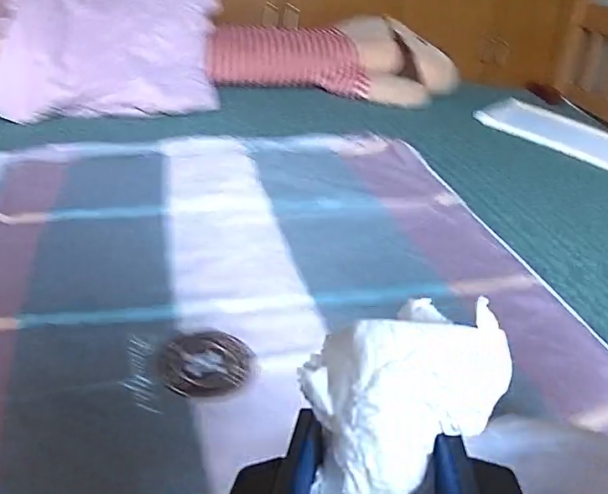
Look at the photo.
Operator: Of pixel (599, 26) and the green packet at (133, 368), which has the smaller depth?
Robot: Not in the image
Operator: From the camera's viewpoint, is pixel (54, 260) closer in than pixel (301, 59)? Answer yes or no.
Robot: Yes
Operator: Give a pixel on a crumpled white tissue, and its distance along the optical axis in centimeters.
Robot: (402, 387), 10.6 cm
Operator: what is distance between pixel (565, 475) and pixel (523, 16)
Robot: ~181.1 cm
